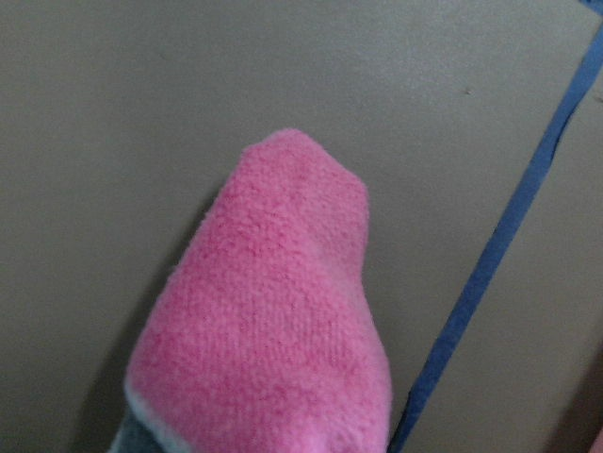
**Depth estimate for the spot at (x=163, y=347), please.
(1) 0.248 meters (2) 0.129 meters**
(2)

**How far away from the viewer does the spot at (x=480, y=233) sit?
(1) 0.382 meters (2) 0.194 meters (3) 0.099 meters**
(2)

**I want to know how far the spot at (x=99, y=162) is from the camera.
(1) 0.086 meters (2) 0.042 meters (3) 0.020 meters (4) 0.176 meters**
(4)

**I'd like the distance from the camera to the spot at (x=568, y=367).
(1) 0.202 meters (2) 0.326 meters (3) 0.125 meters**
(1)

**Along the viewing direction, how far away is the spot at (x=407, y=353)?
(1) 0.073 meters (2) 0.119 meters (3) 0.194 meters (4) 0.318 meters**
(3)

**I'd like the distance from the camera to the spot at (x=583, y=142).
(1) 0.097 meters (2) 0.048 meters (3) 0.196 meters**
(3)

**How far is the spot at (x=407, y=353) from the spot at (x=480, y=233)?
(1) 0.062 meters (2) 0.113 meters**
(1)

